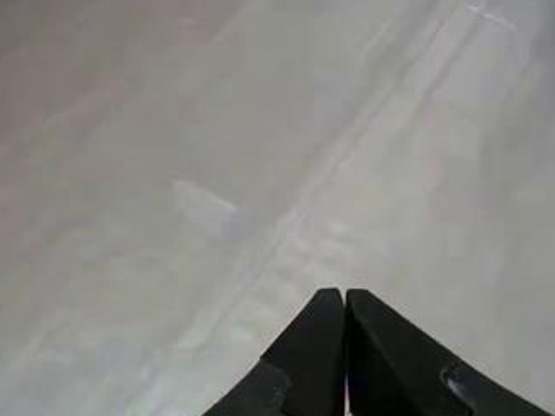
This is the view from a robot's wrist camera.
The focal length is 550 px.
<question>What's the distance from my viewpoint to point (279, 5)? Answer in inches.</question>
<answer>13.1</answer>
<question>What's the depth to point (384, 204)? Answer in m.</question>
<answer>0.255</answer>
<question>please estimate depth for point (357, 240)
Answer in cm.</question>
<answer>24.3</answer>
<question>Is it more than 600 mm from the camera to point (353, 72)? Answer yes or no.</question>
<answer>no</answer>
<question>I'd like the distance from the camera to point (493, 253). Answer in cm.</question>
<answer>24.3</answer>
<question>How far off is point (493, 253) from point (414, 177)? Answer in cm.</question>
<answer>5.1</answer>
